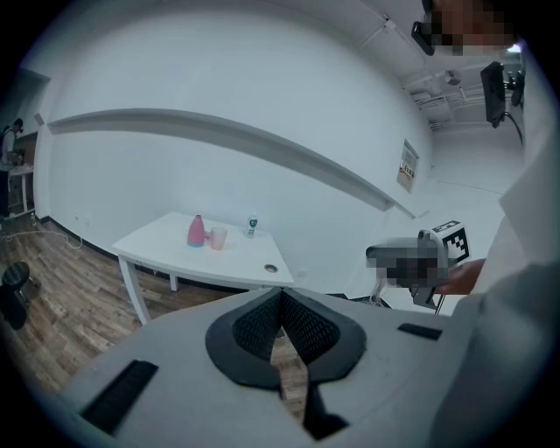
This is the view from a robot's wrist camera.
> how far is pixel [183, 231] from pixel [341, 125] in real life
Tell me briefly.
Estimated: 135.5 cm.
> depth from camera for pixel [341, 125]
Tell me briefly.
About 86.6 cm from the camera.
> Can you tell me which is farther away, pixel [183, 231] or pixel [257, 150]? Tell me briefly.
Probably pixel [257, 150].
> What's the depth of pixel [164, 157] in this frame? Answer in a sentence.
Its depth is about 77.1 cm.
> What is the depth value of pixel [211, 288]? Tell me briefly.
About 122.9 cm.
